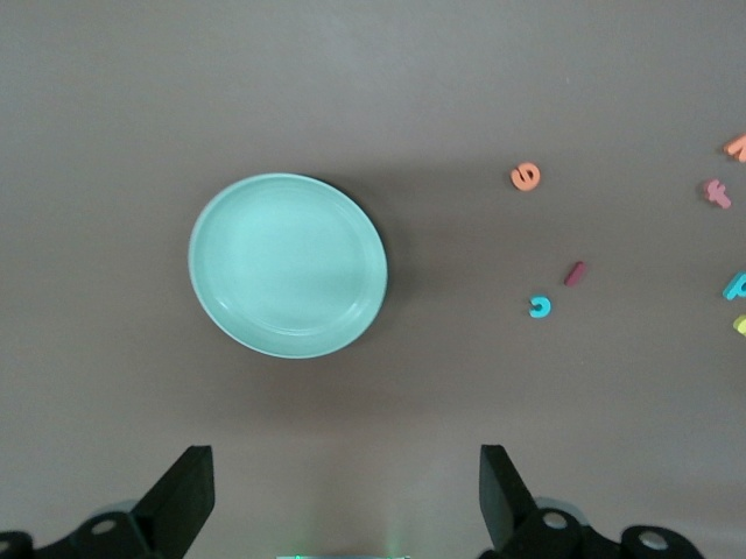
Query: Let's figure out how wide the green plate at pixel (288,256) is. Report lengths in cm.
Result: The real width of the green plate at pixel (288,256) is roughly 19.7 cm.
